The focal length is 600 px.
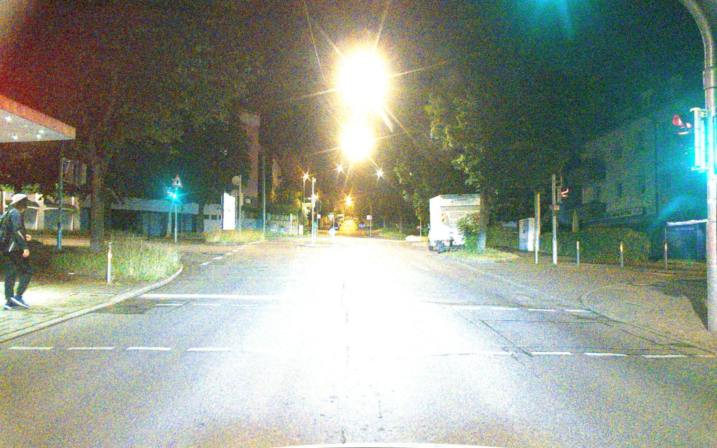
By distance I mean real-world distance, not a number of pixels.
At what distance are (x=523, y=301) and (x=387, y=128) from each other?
33328 mm

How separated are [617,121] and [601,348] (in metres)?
43.5

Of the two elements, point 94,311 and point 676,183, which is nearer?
point 94,311

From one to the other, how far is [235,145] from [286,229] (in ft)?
74.9

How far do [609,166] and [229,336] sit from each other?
133 ft

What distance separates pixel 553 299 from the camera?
1322 centimetres

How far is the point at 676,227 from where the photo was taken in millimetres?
34879

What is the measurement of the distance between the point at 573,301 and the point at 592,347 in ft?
16.2

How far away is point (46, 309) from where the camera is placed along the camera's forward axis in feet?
33.0

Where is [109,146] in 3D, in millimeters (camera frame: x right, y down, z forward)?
(-8148, -2235, 19273)

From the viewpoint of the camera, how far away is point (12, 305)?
31.2 feet

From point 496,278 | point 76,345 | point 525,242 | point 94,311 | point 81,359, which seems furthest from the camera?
point 525,242

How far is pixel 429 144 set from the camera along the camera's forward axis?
140 feet

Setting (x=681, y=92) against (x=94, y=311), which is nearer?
(x=94, y=311)

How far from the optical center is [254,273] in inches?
717

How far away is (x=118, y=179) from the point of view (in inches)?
1651

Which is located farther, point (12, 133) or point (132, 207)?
point (132, 207)

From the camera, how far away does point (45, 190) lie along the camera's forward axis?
142 ft

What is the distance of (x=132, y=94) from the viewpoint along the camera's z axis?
17605 millimetres

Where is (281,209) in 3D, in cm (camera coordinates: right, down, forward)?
(-991, -126, 7188)

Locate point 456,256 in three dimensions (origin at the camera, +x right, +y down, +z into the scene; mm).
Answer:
(4167, 1572, 27421)

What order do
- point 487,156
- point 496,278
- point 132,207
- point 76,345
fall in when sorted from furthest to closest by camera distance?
point 132,207, point 487,156, point 496,278, point 76,345

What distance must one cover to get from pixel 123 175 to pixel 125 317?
115 feet
